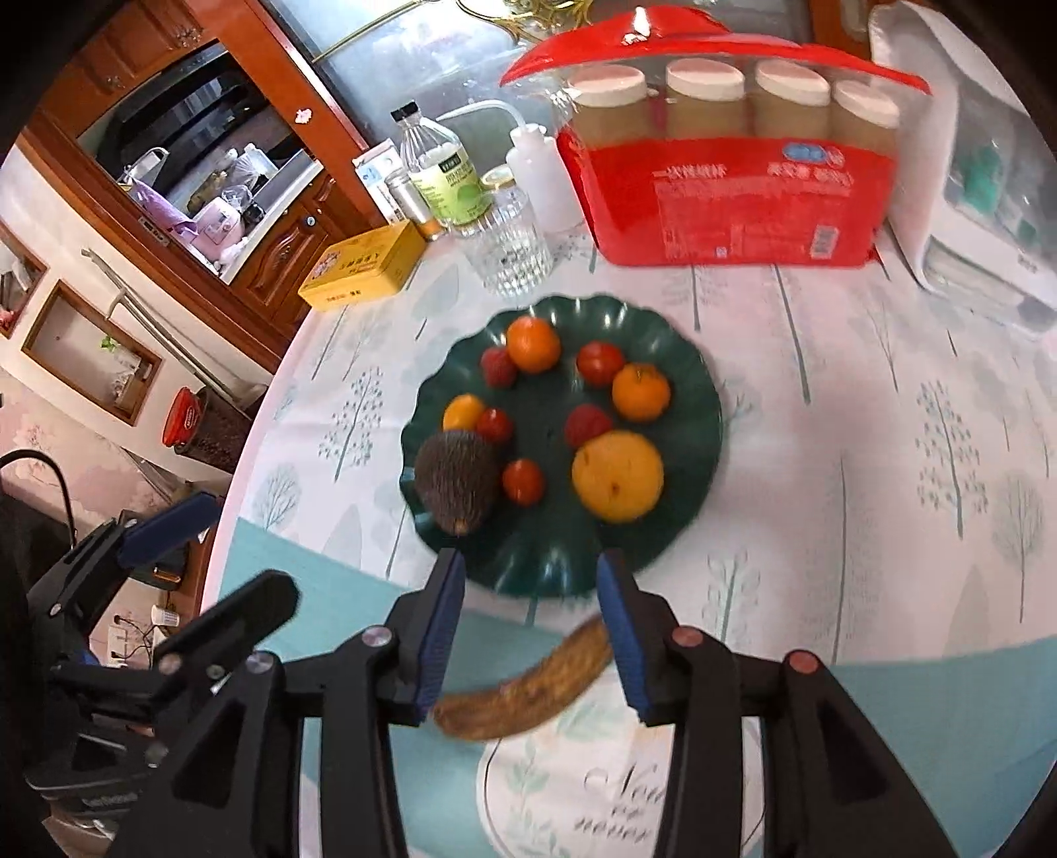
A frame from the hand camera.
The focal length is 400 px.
Give me the width of the avocado, please. Roughly is fine. 59 millimetres.
Range to the yellow tin? Roughly is fine. 438 millimetres.
Compare the brown overripe banana with the dark green scalloped plate: which one is closer to the camera? The brown overripe banana.
